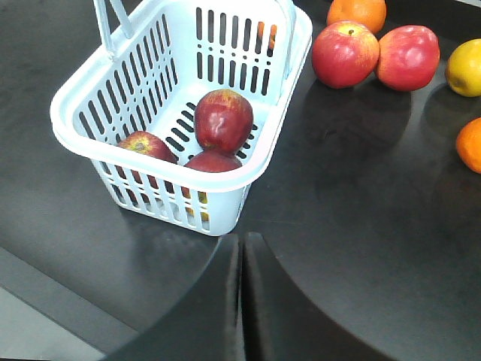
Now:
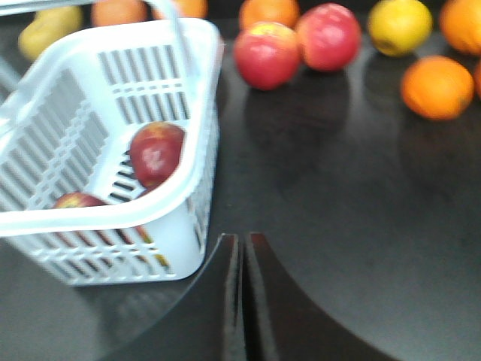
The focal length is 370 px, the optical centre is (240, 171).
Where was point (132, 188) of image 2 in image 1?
[188, 139]
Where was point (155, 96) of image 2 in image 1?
[231, 62]
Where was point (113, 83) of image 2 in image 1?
[199, 38]
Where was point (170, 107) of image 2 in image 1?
[240, 76]
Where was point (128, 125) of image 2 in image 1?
[197, 79]
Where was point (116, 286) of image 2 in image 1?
[156, 220]
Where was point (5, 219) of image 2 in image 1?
[100, 149]
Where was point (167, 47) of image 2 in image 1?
[259, 23]
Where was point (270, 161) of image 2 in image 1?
[316, 159]
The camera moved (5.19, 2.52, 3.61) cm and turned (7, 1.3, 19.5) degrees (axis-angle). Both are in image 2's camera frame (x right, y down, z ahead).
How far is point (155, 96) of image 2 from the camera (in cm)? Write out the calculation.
Match in image 1: (231, 62)
Lens distortion: small
With the camera's turn undone = (231, 62) rotated by (-7, -1.3, -19.5) degrees = (196, 119)
Disparity in x = 196 − 155 = 41 px
Pixels from centre = 196 − 240 = -44 px
Depth = (focal length × move right − pixels from centre × move ahead) ÷ disparity = (370 × 5.19 − (-44) × 3.61) ÷ 41 = (1920.3 − (-158.84)) ÷ 41 = 2079.14 ÷ 41 = 50.7 cm
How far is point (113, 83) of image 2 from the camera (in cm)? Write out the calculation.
Match in image 1: (199, 38)
Lens distortion: small
With the camera's turn undone = (199, 38) rotated by (-7, -1.3, -19.5) degrees = (159, 108)
Disparity in x = 159 − 113 = 46 px
Pixels from centre = 159 − 240 = -81 px
Depth = (focal length × move right − pixels from centre × move ahead) ÷ disparity = (370 × 5.19 − (-81) × 3.61) ÷ 46 = (1920.3 − (-292.41)) ÷ 46 = 2212.71 ÷ 46 = 48.1 cm
